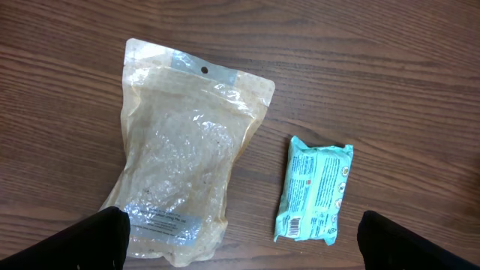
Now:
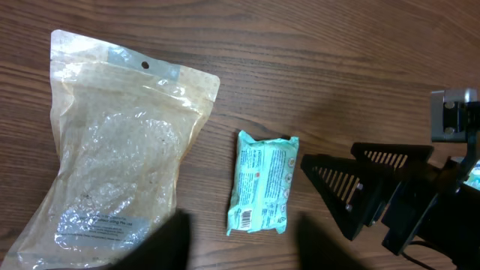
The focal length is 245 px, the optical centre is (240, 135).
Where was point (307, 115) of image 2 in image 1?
[363, 122]
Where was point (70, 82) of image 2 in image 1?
[138, 85]
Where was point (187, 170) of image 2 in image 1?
[238, 173]
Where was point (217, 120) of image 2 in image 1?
[270, 125]
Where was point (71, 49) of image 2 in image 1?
[141, 56]
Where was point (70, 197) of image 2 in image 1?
[134, 191]
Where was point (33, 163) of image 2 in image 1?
[103, 157]
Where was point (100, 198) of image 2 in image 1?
[158, 194]
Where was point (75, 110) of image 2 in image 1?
[141, 111]
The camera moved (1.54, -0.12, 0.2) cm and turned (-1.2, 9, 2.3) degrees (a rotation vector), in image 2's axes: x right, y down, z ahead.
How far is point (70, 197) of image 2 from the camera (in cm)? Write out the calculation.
Same point in image 1: (134, 191)
Lens distortion: small
Corrected for the turn = (134, 191) rotated by (1.2, -9, -2.3) degrees = (88, 196)
Disparity in x = 88 − 70 = 18 px
Pixels from centre = 88 − 240 = -152 px
Depth = (focal length × move right − pixels from centre × move ahead) / disparity = (245 × 1.54 − (-152) × 0.2) / 18 = (377.3 − (-30.4)) / 18 = 407.7 / 18 = 22.6 cm
